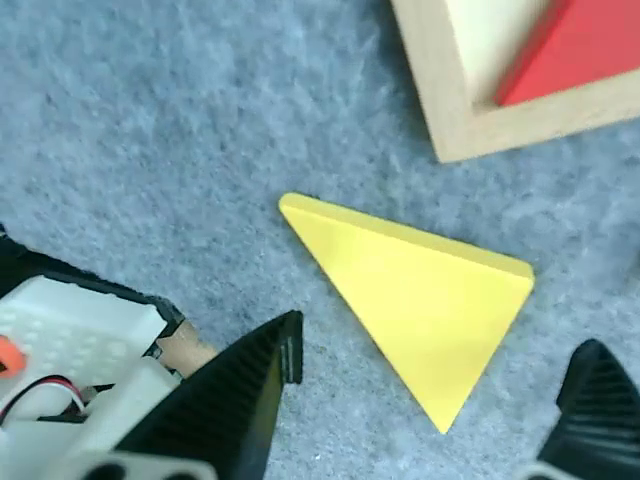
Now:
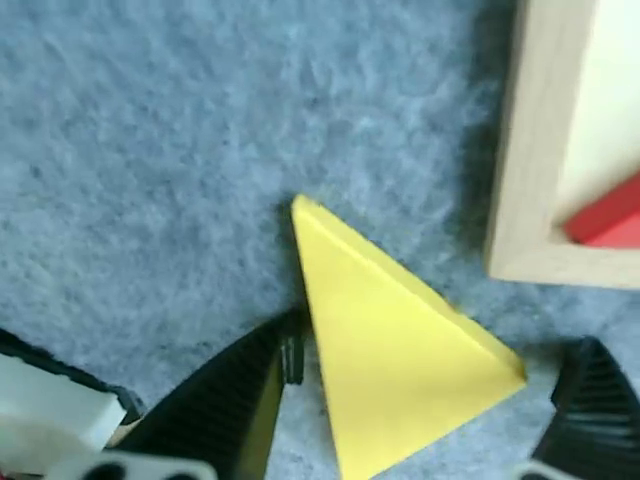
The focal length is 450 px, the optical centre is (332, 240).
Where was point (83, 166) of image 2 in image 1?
[81, 84]
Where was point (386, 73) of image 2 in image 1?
out of view
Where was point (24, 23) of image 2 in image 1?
out of view
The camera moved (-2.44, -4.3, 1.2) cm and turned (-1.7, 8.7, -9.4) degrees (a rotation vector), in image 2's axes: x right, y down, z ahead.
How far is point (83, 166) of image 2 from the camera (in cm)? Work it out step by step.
In image 1: (81, 84)
Lens distortion: small
Without the rotation = (81, 84) rotated by (1.7, -8.7, 9.4) degrees = (13, 3)
Shift in y = 3 - 166 = -163 px
Pixels from centre = 3 - 240 = -237 px
Depth = (focal length * move down - pixels from centre * move ahead) / shift = (450 * (-4.3) - (-237) * 1.2) / (-163) = (-1935 - (-284.4)) / (-163) = -1650.6 / (-163) = 10.1 cm
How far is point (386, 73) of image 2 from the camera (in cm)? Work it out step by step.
In image 1: out of view, so can't triangulate
Depth ≈ 8.1 cm
